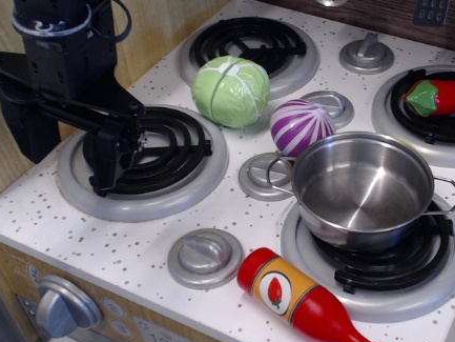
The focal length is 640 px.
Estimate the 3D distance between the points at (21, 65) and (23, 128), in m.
0.04
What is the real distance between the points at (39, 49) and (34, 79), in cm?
2.4
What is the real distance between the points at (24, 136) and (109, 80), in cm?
6.8
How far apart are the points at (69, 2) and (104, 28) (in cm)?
3.9
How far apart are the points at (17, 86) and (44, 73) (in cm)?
3.7
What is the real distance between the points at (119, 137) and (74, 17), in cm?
7.1
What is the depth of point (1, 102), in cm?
37.9
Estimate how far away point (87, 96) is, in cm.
36.2
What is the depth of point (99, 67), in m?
0.37
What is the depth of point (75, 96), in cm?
35.9
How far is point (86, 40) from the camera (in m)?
0.35
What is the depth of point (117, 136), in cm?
36.9
